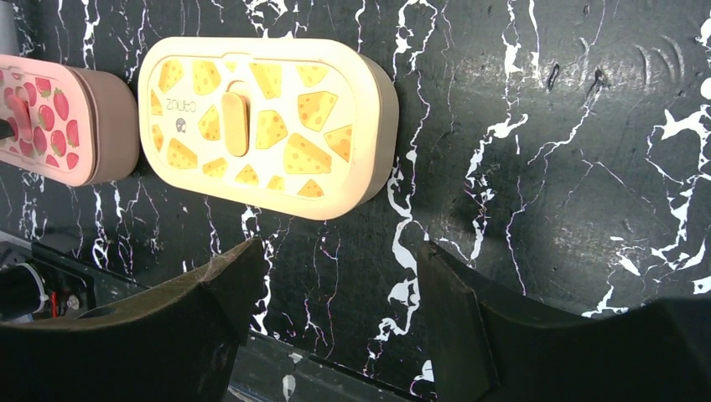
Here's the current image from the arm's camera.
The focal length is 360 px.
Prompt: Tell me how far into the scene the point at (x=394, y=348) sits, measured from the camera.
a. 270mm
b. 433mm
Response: a. 270mm

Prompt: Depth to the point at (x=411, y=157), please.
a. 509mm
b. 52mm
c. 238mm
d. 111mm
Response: c. 238mm

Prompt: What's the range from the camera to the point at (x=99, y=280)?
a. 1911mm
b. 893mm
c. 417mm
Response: c. 417mm

